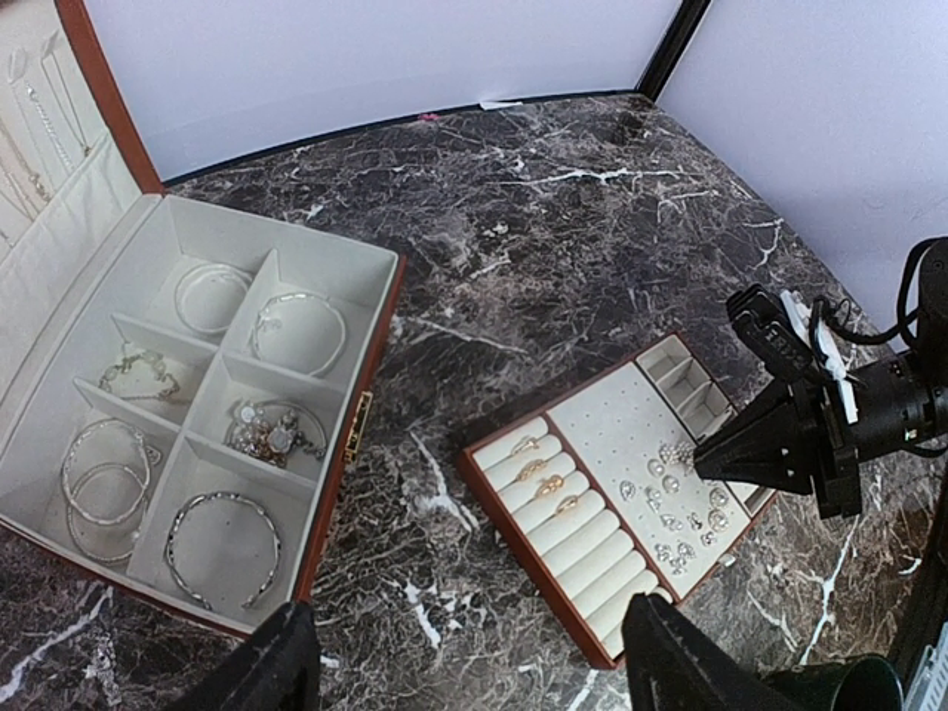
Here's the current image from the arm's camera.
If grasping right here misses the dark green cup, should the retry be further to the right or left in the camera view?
right
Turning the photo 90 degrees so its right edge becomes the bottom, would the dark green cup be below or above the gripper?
below
